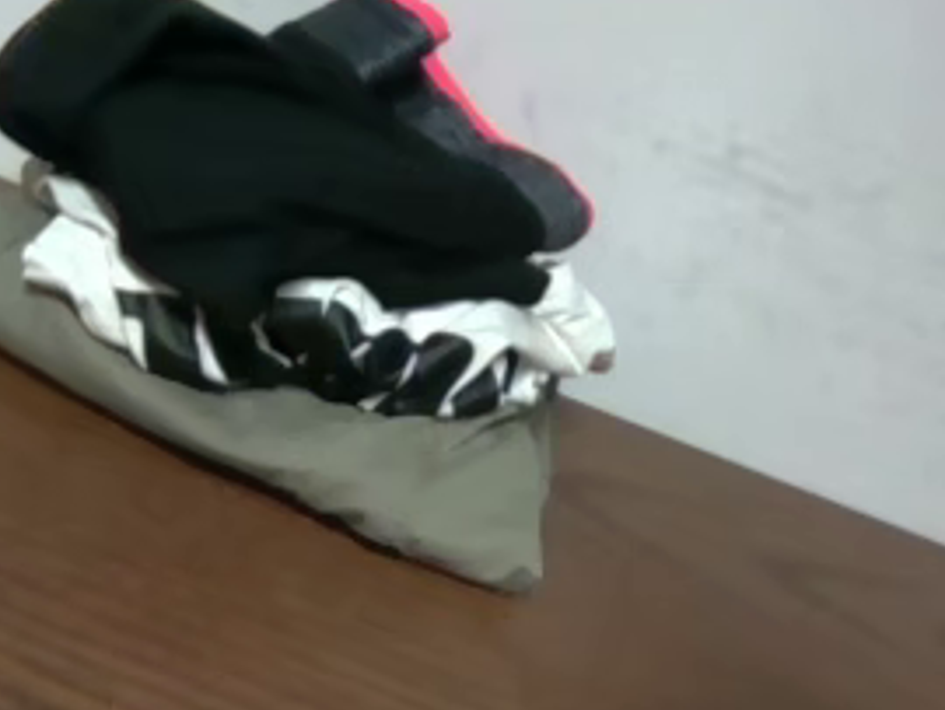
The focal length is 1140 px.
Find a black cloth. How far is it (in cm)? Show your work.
Location: (274, 187)
Endpoints: (31, 19), (439, 303)
Size in pixels = √((439 - 31)² + (303 - 19)²) = 497 px
Physical size ≈ 19.3 cm
Depth = focal length × physical size / size in pixels = 1140 × 19.3 / 497 = 44.3 cm
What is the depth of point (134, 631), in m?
0.357
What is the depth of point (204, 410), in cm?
43.1
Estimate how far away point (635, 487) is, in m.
0.564
